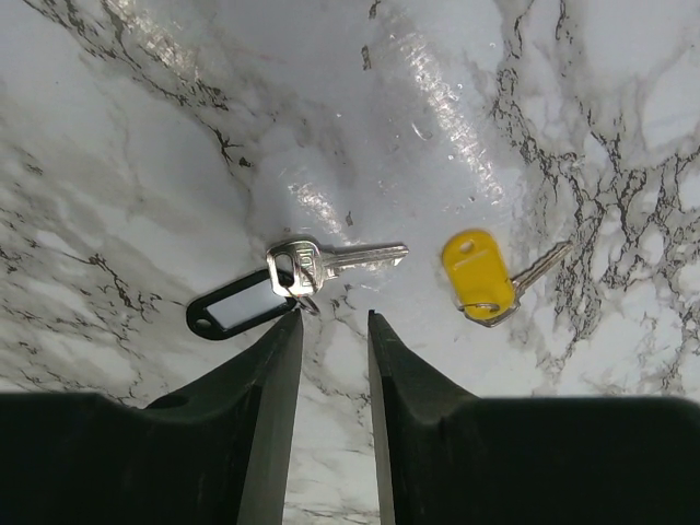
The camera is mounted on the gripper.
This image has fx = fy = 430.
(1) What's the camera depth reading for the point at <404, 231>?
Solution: The range from the camera to the point at <404, 231> is 160mm.
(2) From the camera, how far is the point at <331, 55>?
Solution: From the lens, the point at <331, 55> is about 117mm away.
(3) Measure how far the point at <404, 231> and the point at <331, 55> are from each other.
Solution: distance from the point at <404, 231> to the point at <331, 55> is roughly 67mm
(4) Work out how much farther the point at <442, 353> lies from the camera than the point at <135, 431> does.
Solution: Taking the point at <135, 431> as the reference, the point at <442, 353> is farther away by 170mm.
